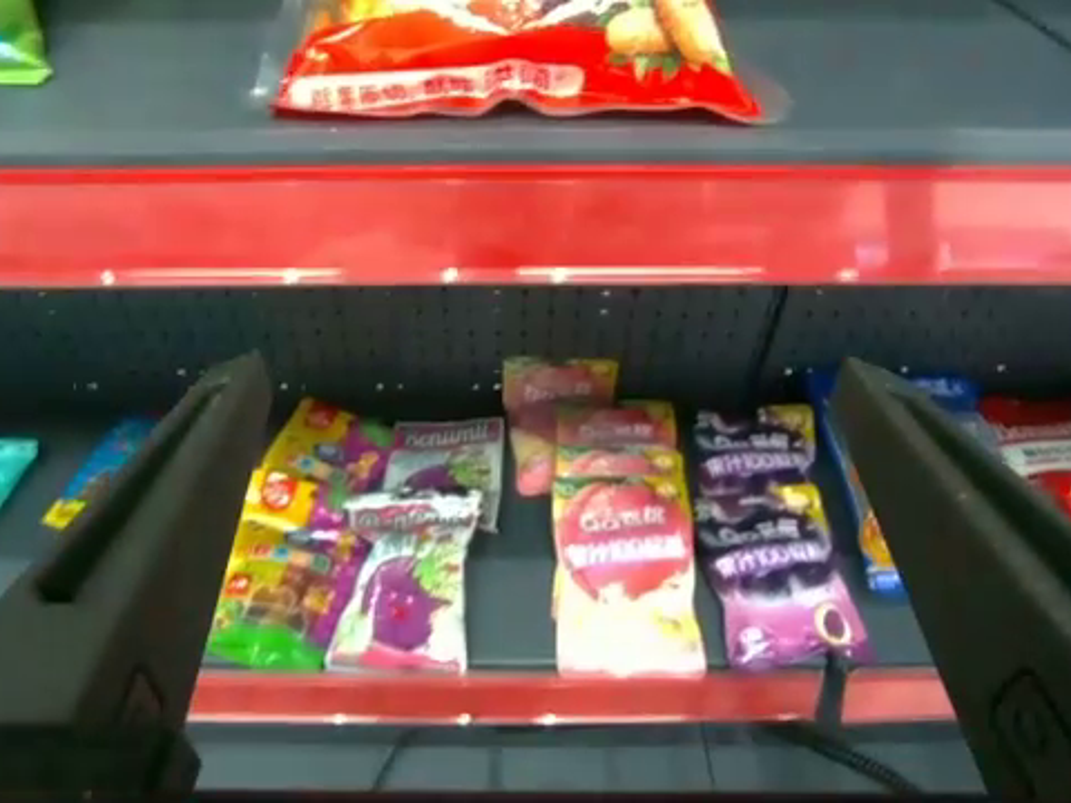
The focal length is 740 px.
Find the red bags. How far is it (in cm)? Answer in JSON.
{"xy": [514, 56], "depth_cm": 25.7}
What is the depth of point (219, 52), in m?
0.31
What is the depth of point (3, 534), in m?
0.62
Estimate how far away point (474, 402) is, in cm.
72.6
